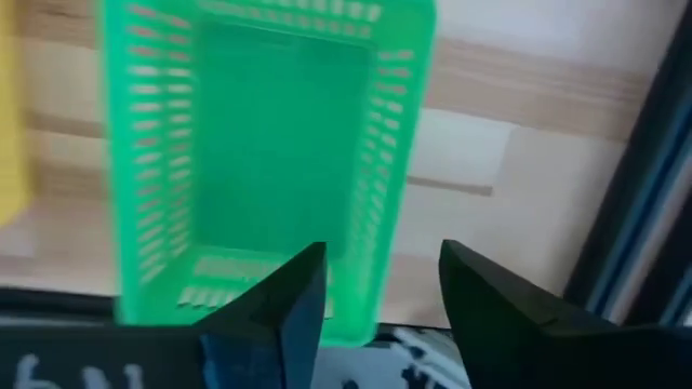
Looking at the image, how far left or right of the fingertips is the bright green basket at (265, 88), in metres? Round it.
0.06 m left
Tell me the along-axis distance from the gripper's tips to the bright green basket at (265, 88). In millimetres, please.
around 92 mm
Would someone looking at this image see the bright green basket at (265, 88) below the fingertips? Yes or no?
no
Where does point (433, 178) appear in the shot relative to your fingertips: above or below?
above
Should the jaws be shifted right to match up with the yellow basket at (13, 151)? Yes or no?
no
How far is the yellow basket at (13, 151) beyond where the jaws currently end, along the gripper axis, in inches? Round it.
around 3 in
